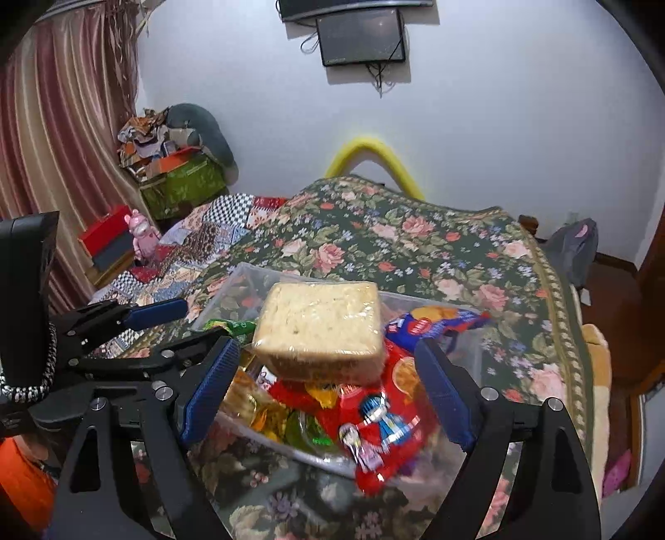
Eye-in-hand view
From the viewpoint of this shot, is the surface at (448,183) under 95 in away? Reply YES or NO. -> YES
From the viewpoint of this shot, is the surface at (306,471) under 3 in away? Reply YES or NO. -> NO
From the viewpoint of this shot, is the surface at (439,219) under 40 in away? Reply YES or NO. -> YES
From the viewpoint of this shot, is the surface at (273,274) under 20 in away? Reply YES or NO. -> YES
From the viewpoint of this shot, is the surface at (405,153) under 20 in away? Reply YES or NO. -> NO
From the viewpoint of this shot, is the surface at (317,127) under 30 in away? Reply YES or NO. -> NO
